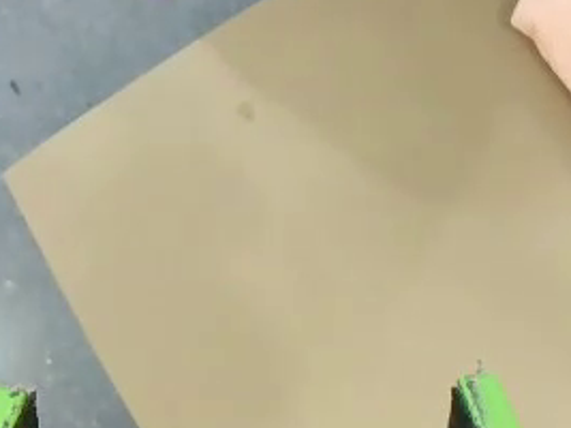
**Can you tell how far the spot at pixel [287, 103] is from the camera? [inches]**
31.1

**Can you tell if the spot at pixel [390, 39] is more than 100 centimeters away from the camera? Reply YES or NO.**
NO

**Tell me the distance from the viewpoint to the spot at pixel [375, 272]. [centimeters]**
73.6

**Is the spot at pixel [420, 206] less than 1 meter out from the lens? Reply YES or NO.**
YES

